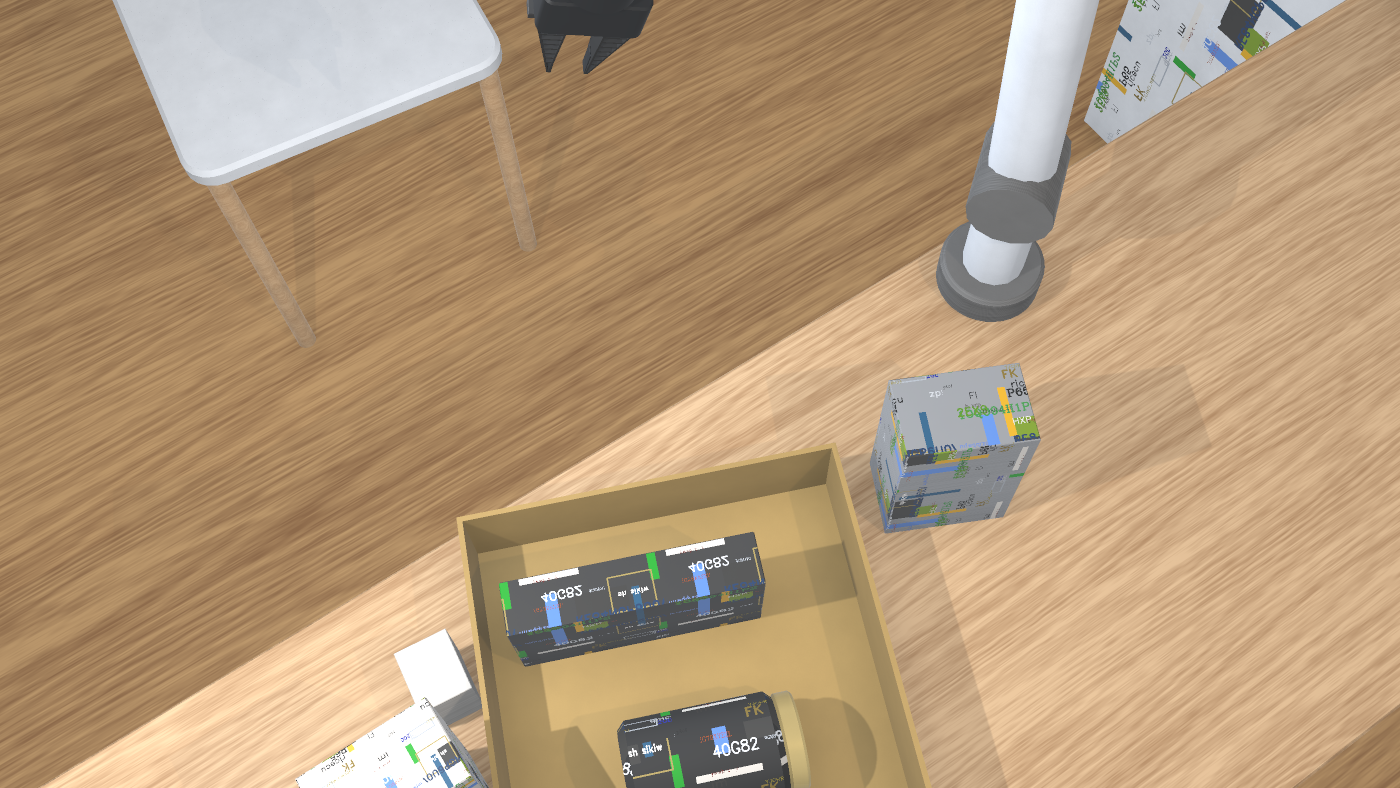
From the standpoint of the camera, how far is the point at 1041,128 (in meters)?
0.989

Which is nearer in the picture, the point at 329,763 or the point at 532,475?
the point at 329,763

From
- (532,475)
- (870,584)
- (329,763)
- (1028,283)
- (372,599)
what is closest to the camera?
(329,763)

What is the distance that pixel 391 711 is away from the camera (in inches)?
41.61

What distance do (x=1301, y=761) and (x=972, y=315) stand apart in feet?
1.444

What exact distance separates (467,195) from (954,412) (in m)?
1.427

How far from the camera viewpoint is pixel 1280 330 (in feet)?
3.918

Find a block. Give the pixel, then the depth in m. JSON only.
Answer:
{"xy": [439, 676], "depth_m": 1.009}

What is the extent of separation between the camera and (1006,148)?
1023mm

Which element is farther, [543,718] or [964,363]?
[964,363]

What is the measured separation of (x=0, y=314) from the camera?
7.119ft

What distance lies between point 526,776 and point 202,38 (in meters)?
1.222

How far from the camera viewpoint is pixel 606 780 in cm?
102.7

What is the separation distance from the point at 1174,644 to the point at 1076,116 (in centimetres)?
143.1

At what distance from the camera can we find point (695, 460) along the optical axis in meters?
1.148

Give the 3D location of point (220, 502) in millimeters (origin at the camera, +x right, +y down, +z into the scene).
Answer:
(-709, 160, 2017)

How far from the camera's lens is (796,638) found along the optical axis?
3.524ft

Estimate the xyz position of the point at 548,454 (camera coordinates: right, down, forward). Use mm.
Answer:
(-227, 91, 2043)
